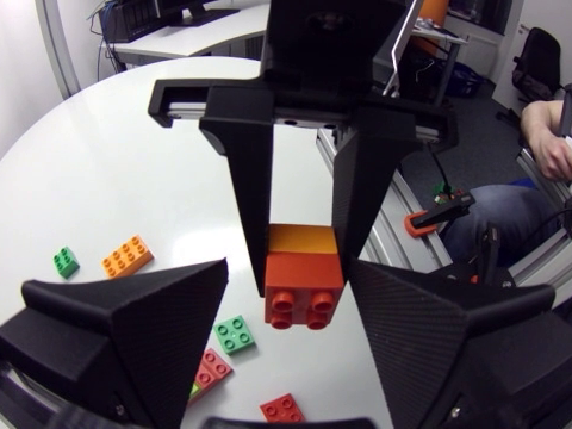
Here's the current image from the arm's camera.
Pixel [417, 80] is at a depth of 130.5 cm.
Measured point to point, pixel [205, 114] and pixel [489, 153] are 212.4 cm apart.
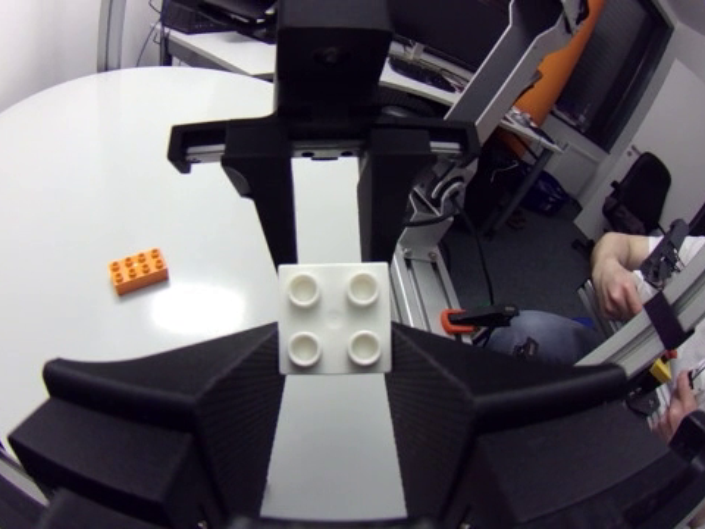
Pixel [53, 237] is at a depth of 28.7 cm.
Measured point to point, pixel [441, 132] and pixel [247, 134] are 9.7 cm apart.
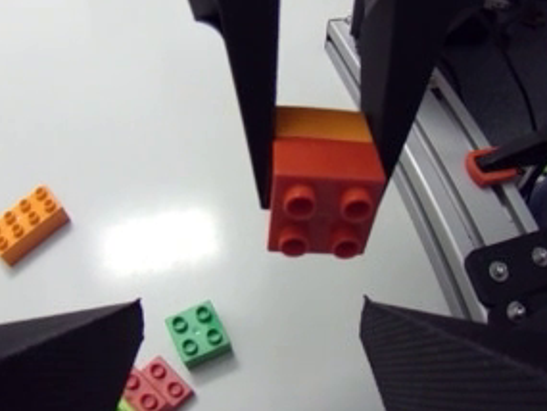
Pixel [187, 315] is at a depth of 25.9 cm.
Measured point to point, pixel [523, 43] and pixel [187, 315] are 202.8 cm apart.
